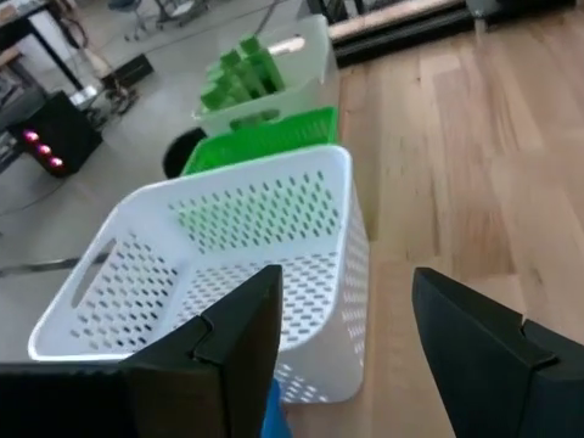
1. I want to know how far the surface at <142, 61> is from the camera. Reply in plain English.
Depth: 423.7cm.
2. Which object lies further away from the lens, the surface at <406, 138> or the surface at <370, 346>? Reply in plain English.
The more distant is the surface at <406, 138>.
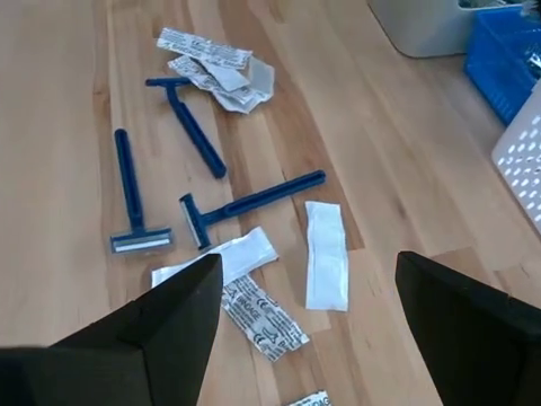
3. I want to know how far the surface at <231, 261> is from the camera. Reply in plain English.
Depth: 25.8cm.
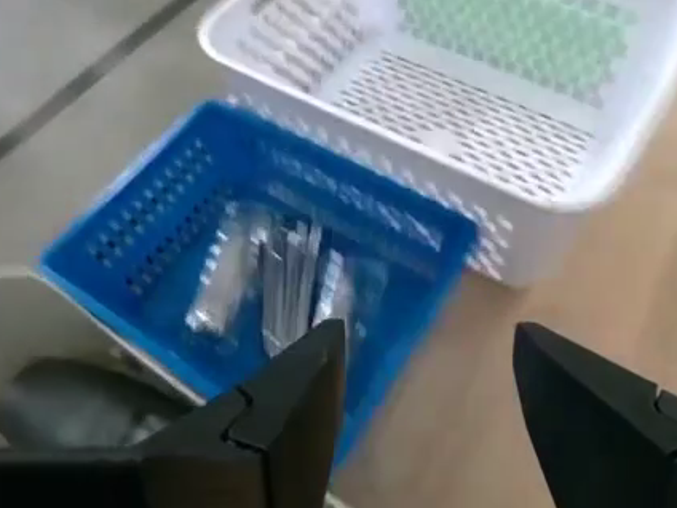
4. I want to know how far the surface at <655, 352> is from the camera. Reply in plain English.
Depth: 22.5cm.
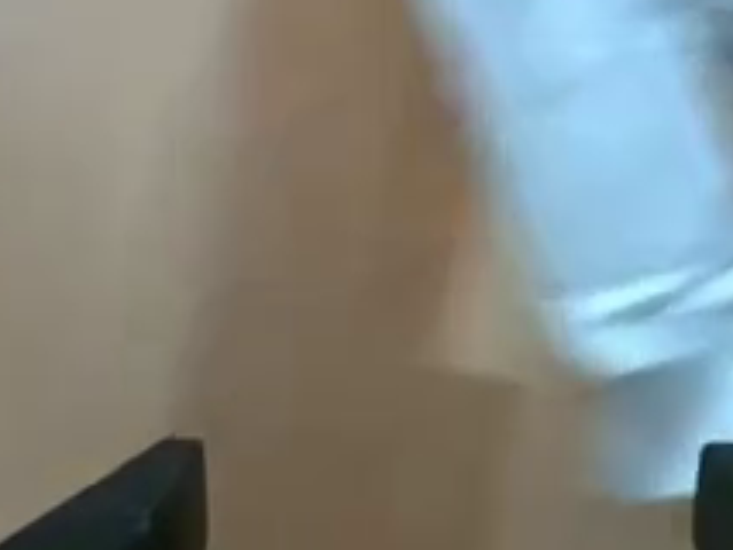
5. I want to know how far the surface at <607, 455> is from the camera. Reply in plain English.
Depth: 13.3cm.
